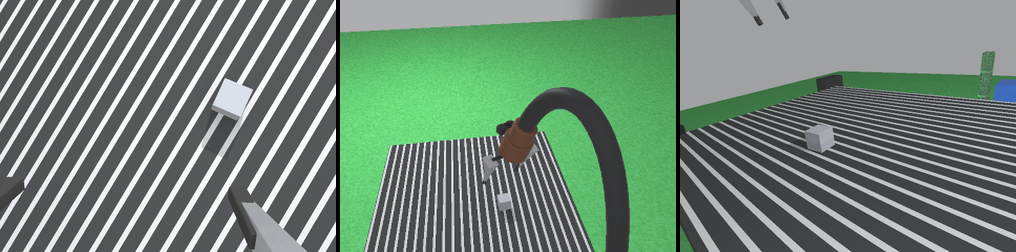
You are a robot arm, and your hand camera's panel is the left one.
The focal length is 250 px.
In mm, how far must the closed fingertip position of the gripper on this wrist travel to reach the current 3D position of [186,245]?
286

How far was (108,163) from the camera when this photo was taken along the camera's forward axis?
399 millimetres

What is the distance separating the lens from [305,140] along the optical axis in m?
0.365

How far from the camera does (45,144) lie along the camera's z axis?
416 mm

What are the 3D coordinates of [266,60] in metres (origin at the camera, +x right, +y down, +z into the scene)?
(0.150, -0.099, 0.382)

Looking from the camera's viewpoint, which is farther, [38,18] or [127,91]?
[38,18]

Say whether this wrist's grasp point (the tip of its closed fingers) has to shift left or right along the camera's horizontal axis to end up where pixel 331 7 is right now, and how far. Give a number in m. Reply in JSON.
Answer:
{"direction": "right", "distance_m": 0.267}

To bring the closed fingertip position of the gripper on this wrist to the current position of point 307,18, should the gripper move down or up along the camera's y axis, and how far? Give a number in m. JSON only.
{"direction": "up", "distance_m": 0.194}

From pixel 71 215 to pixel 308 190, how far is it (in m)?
0.360

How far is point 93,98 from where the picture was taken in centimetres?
41.2

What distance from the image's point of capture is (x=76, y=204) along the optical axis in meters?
0.400

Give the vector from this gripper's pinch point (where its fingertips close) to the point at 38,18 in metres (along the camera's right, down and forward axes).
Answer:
(-0.205, -0.220, 0.307)

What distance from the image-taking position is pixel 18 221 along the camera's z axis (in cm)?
41.0

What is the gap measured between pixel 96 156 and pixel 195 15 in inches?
10.88

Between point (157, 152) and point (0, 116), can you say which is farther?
point (0, 116)

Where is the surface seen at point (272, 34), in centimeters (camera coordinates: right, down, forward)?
(16.0, -14.0, 38.4)

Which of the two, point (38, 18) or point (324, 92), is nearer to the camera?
point (324, 92)

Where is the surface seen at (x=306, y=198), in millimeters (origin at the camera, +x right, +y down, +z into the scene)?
(197, 103, 357)

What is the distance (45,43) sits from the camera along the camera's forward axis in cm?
43.3

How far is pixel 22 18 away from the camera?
443 millimetres

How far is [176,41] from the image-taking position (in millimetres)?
403

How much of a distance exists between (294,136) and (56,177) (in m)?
0.375

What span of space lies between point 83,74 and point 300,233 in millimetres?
409

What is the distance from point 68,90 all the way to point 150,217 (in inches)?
9.71

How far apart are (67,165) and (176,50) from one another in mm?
257
